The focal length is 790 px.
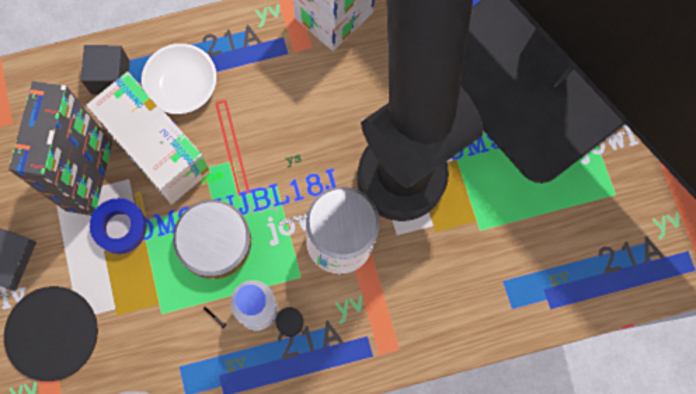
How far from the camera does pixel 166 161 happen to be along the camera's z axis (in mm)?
830

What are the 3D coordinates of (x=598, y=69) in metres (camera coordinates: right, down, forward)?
(0.249, -0.128, 0.807)

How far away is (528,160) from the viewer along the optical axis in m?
0.913

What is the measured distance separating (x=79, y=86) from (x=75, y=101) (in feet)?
0.564

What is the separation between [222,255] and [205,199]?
8.3 cm

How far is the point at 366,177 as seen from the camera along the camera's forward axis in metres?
0.875

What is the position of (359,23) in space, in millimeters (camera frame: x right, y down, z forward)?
(14, -209, 949)

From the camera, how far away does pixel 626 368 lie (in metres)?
1.597

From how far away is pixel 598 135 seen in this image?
0.924m

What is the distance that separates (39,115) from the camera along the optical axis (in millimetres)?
726

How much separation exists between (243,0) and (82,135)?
0.280 meters

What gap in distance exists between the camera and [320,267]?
0.874 metres

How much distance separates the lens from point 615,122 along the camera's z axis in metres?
0.929

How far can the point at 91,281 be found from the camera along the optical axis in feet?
2.848

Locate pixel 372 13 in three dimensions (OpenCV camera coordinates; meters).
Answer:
(0.029, -0.224, 0.961)
